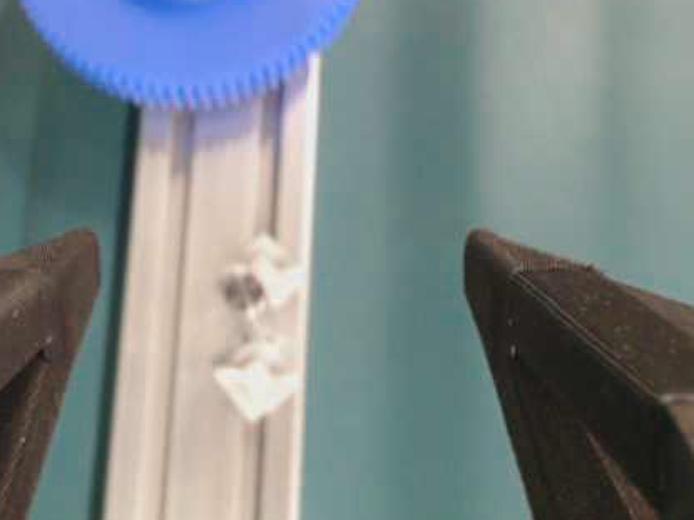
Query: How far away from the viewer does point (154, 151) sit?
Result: 355 mm
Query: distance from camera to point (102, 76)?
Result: 339 mm
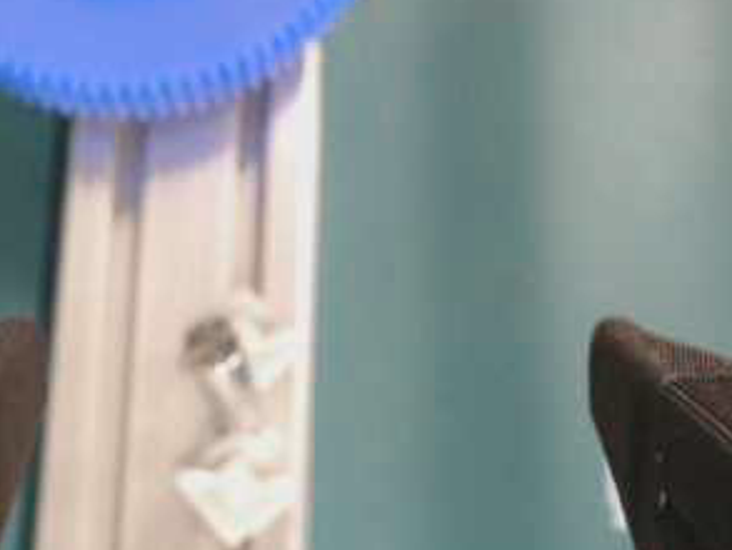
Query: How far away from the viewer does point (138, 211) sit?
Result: 386 mm
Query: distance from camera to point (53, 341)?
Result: 375 mm
